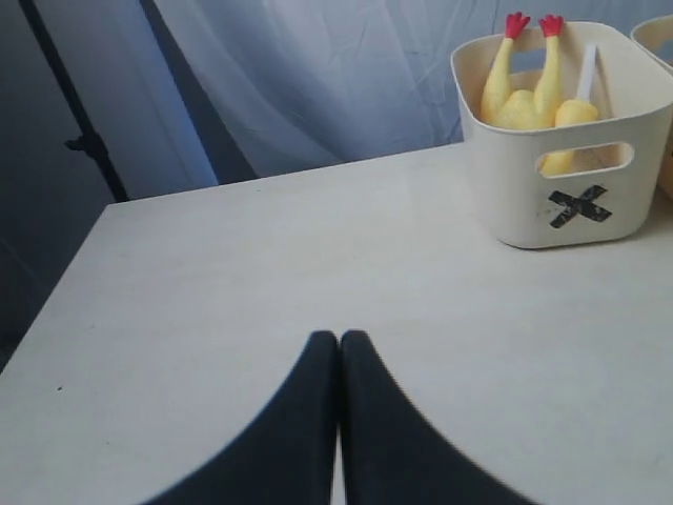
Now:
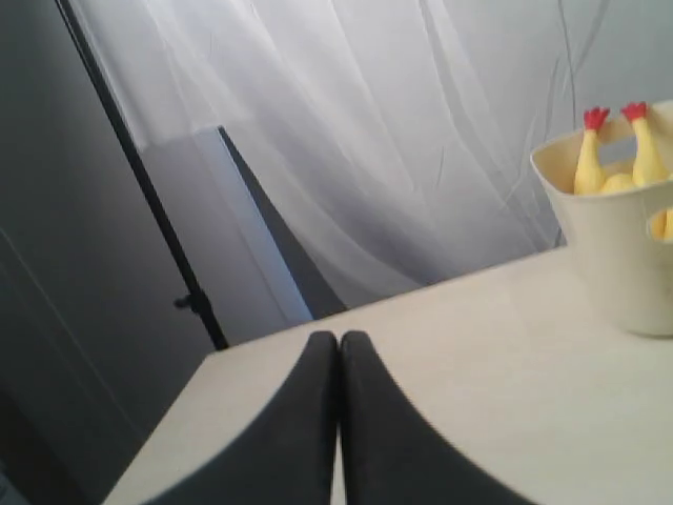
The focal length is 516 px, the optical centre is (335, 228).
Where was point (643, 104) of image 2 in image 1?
[559, 19]
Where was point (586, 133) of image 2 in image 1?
[504, 39]
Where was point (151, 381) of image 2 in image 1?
[34, 208]
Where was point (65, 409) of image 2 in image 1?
out of view
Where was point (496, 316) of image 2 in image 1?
[394, 205]
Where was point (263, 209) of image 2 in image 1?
[164, 47]
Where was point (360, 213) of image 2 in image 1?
[273, 70]
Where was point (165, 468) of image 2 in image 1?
[75, 320]
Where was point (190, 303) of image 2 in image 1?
[84, 147]
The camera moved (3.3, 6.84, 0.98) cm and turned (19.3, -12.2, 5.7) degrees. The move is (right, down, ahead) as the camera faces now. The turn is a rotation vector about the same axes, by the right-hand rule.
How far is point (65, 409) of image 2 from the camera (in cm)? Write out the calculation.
In image 1: out of view, so can't triangulate
Depth ≈ 148.2 cm
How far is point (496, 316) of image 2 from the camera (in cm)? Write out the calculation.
In image 1: (394, 205)
Lens distortion: small
Corrected for the turn = (394, 205) rotated by (-19.3, 12.2, -5.7) degrees = (522, 375)
Disparity in y = 375 − 316 = 59 px
Pixels from centre = 375 − 228 = 147 px
Depth = (focal length × move down − pixels from centre × move ahead) / disparity = (516 × 6.84 − 147 × 0.98) / 59 = (3529.44 − 144.06) / 59 = 3385.38 / 59 = 57.4 cm
